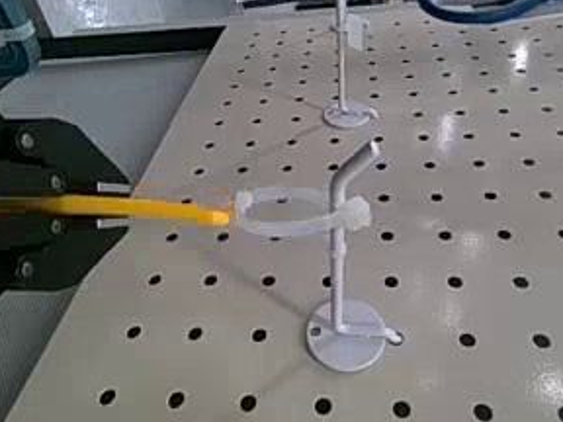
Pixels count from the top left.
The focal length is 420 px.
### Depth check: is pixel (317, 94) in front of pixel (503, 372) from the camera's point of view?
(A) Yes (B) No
(B)

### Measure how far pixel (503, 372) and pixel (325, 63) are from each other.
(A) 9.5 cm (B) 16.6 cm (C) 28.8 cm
(C)

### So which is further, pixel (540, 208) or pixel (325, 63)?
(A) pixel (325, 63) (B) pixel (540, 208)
(A)

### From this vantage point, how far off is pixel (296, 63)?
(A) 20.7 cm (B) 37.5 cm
(B)

